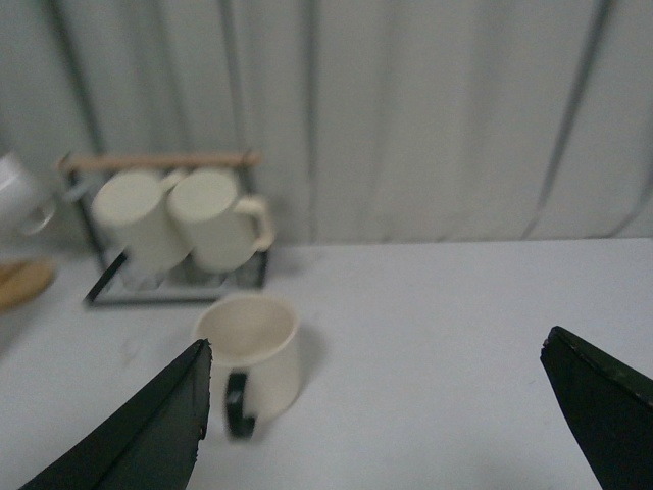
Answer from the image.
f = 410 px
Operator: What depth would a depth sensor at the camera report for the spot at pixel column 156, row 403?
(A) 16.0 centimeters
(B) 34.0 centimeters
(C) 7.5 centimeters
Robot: C
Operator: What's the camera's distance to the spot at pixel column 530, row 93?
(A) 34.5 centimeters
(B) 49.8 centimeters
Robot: B
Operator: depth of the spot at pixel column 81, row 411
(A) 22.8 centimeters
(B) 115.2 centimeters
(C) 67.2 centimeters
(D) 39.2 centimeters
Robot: D
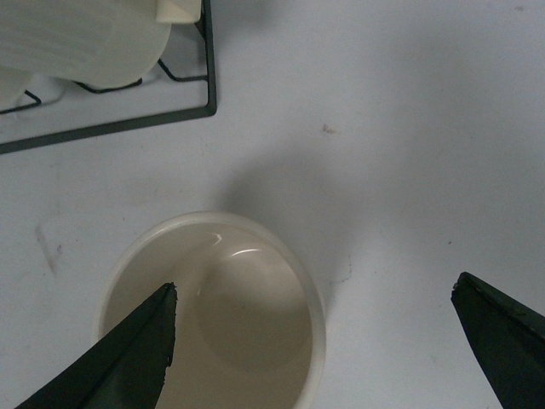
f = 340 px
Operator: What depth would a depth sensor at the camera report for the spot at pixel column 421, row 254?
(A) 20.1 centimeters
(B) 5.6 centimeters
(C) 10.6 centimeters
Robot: A
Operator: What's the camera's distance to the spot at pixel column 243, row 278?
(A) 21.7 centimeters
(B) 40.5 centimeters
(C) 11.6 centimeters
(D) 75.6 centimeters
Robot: A
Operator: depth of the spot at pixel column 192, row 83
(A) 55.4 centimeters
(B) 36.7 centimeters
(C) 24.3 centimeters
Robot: C
